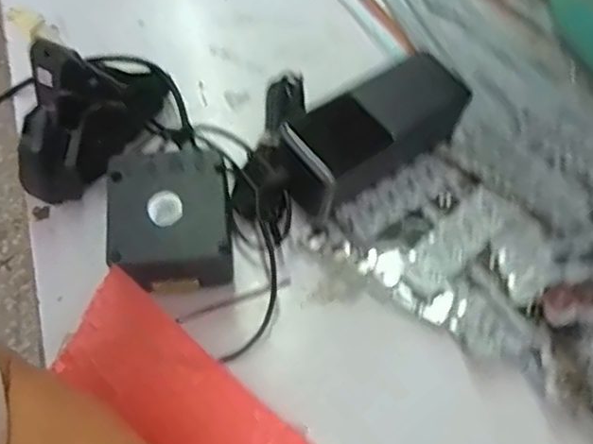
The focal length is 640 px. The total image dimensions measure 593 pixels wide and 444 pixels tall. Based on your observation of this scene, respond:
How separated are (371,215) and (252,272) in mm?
86

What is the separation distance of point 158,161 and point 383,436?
0.22m

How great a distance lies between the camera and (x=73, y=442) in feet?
1.01

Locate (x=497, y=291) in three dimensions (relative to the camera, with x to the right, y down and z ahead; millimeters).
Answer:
(122, 44, 394)

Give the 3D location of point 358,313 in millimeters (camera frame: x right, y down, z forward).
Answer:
(40, 60, 414)

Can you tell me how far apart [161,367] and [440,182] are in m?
0.22

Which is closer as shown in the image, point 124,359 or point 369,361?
point 124,359

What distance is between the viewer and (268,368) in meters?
0.40

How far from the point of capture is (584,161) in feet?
1.46

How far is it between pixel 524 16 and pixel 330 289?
0.889 ft

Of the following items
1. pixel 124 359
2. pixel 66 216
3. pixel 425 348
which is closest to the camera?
pixel 124 359

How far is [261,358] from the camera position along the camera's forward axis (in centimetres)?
40.6

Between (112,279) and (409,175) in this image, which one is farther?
(409,175)

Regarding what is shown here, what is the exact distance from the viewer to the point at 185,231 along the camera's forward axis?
0.38 metres

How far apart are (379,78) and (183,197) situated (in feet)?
0.50

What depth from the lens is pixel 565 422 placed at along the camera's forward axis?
37.1 centimetres

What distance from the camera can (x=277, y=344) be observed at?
408 millimetres

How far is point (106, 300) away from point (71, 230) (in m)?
0.10

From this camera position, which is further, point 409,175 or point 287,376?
point 409,175

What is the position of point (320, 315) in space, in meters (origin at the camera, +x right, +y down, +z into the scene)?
(0.015, 0.062, 0.414)

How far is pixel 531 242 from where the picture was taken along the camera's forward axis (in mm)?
401

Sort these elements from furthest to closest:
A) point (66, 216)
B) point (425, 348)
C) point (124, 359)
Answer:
point (66, 216) → point (425, 348) → point (124, 359)

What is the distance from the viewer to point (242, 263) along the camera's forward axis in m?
0.42
